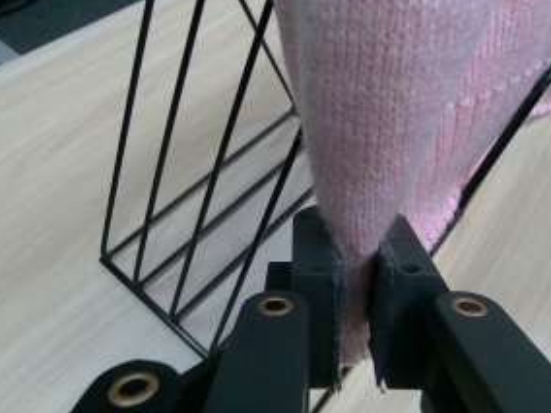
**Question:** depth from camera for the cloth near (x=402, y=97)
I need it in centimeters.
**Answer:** 6.5

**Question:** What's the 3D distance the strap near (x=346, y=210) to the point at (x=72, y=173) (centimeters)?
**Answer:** strap not found

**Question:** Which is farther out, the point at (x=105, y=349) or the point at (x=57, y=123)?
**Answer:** point at (x=57, y=123)

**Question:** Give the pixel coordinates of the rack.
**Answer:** (x=187, y=175)

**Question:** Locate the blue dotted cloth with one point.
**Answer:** no blue dotted cloth in view

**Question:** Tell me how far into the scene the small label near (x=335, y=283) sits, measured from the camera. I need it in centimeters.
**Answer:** not in the image

